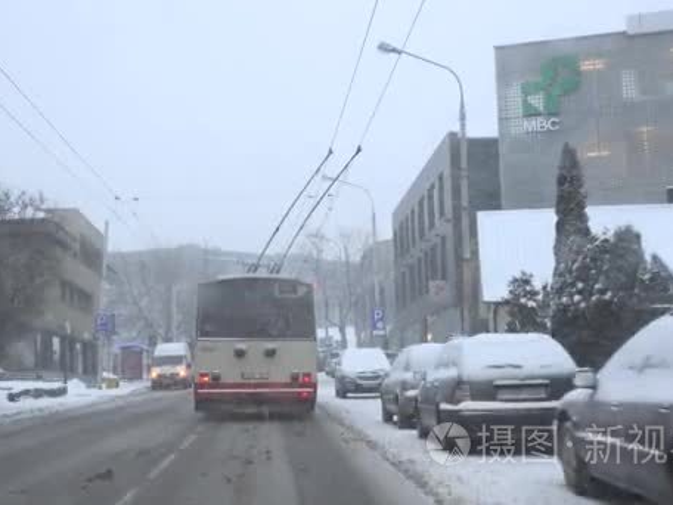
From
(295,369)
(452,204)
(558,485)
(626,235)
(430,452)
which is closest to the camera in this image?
(558,485)

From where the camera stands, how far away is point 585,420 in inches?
333

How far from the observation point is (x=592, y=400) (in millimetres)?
8353

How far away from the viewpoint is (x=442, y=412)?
12389 mm

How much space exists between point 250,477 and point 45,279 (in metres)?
16.6

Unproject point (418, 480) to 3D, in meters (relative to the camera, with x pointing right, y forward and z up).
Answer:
(0.88, 10.30, -2.44)

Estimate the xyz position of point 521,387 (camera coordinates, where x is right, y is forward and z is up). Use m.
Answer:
(2.26, 11.80, -1.65)

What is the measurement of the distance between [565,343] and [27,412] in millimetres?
14228

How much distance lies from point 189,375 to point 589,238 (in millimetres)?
29709

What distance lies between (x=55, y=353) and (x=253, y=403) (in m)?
36.0

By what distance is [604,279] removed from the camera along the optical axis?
23.7 m

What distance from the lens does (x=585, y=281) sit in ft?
79.4

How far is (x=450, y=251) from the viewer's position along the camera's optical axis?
4712 cm

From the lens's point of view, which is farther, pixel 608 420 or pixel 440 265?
pixel 440 265

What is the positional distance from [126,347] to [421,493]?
5622 cm

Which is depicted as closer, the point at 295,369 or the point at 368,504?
the point at 368,504

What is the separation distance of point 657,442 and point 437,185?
149ft

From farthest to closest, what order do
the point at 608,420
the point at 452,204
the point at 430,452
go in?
1. the point at 452,204
2. the point at 430,452
3. the point at 608,420

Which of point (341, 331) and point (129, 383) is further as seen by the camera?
point (341, 331)

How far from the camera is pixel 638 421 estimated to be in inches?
278

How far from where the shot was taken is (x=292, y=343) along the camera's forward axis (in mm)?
20418

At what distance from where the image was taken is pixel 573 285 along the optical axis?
2437 centimetres

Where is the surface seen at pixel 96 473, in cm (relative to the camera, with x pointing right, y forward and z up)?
(-286, 1132, -263)
